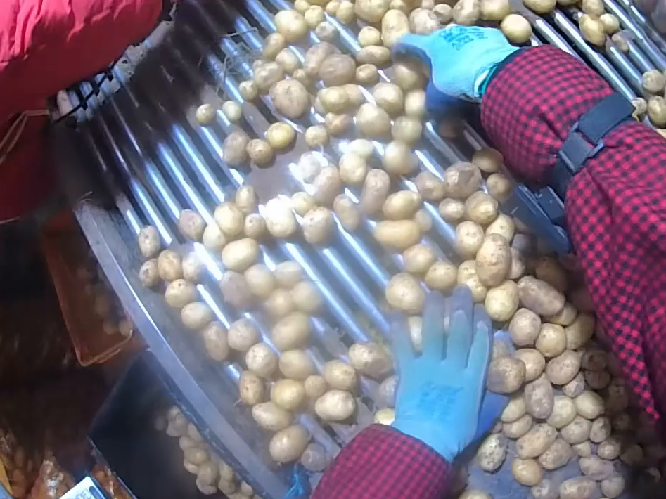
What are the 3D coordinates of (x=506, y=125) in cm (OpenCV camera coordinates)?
(12.8, -9.5, 29.7)

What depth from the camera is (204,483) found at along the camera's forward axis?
0.741 m

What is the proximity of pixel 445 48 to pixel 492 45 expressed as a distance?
0.144ft

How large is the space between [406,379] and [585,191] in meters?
0.248

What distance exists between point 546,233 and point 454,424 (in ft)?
0.665

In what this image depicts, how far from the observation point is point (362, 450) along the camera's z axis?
361mm

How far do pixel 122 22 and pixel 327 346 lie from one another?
1.379ft

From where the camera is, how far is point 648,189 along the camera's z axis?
207mm

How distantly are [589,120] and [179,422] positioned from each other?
83.0cm

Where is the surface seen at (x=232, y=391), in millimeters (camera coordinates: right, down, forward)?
(-130, 173, 508)

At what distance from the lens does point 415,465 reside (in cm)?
34.0

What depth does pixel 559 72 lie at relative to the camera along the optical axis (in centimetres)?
26.4

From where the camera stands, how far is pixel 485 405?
1.329 feet

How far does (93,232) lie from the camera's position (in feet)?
1.635

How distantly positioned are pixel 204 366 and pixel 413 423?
269 millimetres

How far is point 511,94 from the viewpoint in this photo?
0.283 metres

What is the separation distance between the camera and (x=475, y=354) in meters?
0.410

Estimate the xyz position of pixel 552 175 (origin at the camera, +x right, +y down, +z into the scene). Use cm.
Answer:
(15.8, -5.5, 28.1)
